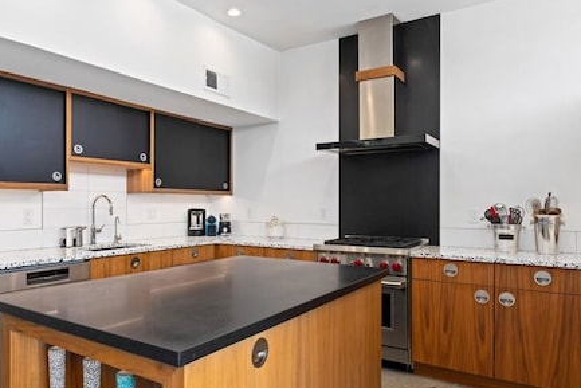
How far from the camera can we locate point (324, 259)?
355 centimetres

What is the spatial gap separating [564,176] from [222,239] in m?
2.83

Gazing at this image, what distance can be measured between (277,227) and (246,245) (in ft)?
1.82

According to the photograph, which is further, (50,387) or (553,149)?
(553,149)

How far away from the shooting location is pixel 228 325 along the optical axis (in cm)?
118

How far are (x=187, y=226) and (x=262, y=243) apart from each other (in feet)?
3.60

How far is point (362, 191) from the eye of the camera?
4062 millimetres

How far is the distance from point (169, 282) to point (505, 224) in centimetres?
249

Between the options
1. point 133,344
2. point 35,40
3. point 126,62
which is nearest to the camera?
point 133,344

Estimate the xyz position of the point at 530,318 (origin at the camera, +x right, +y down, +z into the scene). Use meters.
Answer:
(1.48, 0.78, 2.82)

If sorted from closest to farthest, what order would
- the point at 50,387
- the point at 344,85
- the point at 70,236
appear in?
1. the point at 50,387
2. the point at 70,236
3. the point at 344,85

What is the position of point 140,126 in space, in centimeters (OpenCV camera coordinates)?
(-131, -58, 375)

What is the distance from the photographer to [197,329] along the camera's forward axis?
113cm

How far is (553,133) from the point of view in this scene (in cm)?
333

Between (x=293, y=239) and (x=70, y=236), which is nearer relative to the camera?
(x=70, y=236)

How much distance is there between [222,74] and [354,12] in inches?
46.8

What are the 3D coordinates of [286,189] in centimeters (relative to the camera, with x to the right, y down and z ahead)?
(-5, -4, 452)

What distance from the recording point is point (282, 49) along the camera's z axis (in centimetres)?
447

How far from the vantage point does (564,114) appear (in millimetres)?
3299

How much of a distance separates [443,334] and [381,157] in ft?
5.21

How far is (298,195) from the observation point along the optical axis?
4.46 m

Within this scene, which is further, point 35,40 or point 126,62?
point 126,62

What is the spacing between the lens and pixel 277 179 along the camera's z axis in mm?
4581
